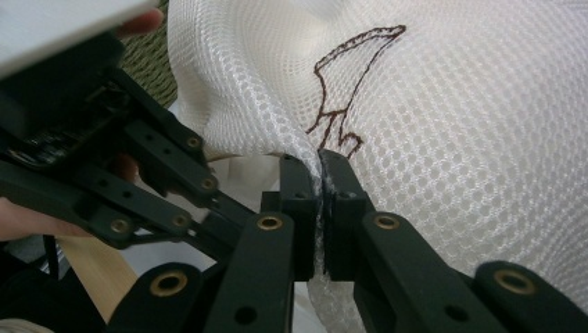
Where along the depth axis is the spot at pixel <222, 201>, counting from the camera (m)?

approximately 0.146 metres

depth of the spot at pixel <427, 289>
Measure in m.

approximately 0.052 metres

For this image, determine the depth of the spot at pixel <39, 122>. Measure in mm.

approximately 102 millimetres

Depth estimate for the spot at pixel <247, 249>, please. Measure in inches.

approximately 2.4 inches

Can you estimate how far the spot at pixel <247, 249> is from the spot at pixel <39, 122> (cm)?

approximately 9.2 centimetres

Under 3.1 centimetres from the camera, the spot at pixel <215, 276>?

no

